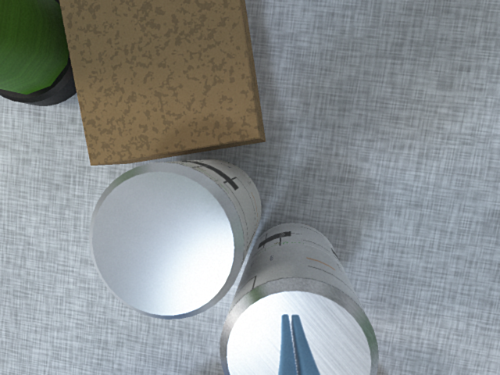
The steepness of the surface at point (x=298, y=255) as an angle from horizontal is 90°.
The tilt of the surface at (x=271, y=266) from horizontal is 90°.
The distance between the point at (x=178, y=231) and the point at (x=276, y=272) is 5 cm.
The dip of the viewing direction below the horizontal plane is 82°.
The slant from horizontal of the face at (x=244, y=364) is 0°.
